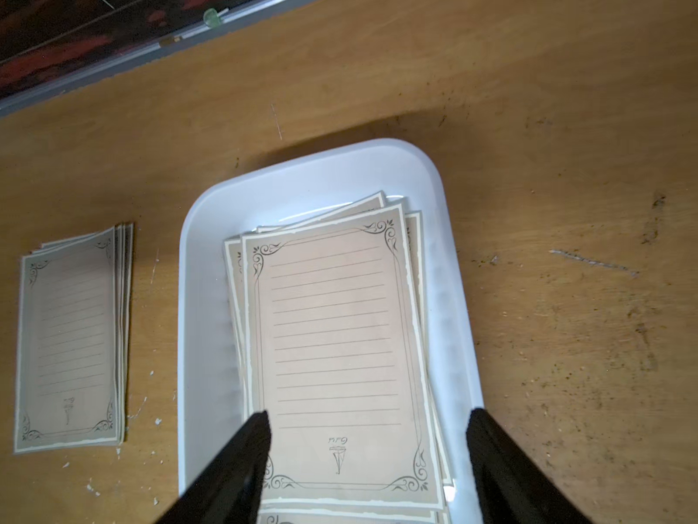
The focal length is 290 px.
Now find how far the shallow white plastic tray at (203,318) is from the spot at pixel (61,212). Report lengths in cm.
approximately 35.9 cm
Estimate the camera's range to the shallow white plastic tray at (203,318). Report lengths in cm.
approximately 28.7 cm
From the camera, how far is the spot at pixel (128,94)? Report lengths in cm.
approximately 44.8 cm
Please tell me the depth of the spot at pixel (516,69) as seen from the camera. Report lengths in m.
approximately 0.277 m
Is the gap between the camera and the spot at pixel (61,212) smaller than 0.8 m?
yes
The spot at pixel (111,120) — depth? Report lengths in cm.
approximately 45.2 cm
